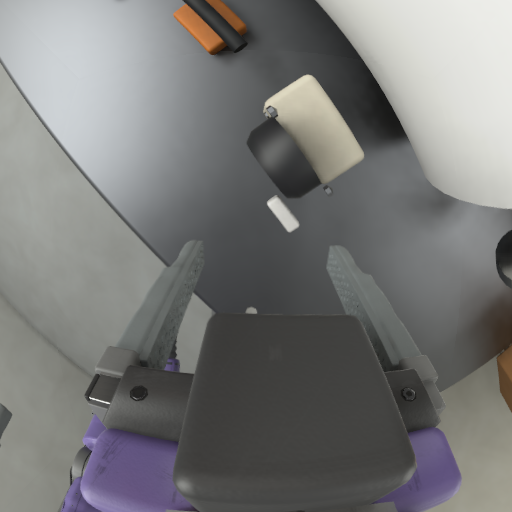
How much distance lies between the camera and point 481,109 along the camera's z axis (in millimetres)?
94

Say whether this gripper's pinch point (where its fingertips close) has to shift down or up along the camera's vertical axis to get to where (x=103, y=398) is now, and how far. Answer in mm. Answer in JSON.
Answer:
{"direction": "down", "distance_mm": 41}

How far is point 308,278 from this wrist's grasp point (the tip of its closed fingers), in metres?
0.21

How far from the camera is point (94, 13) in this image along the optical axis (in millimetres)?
183

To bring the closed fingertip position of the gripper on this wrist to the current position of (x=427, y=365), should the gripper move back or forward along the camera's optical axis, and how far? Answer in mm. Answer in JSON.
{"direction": "back", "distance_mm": 98}

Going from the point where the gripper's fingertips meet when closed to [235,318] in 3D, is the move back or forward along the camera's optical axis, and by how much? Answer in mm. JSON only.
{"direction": "back", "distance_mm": 120}

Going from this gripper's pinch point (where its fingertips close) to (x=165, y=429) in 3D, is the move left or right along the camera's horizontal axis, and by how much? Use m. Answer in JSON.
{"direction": "left", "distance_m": 0.026}

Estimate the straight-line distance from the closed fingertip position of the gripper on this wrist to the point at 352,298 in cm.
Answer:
6.6

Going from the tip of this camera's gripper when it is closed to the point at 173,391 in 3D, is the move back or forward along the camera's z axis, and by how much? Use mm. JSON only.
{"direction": "back", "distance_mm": 114}

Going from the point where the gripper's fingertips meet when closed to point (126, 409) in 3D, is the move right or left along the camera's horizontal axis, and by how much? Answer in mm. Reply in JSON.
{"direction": "left", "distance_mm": 37}

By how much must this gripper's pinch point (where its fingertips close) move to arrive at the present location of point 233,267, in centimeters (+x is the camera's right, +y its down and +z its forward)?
(-3.8, 1.7, 19.2)

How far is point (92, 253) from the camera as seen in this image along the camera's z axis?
4.108 ft

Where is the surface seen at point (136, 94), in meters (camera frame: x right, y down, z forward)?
(-0.142, -0.191, 0.247)

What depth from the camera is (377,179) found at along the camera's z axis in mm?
295

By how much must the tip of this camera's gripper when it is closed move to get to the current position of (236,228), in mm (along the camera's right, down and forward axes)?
(-32, -34, 163)

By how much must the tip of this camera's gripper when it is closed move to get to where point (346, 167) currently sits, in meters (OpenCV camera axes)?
(0.063, -0.067, 0.018)

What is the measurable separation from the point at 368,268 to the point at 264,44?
1.063ft

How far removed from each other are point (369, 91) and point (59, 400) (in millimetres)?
2516

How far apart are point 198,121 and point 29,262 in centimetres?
179.0

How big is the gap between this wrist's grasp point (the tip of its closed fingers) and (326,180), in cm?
7.9
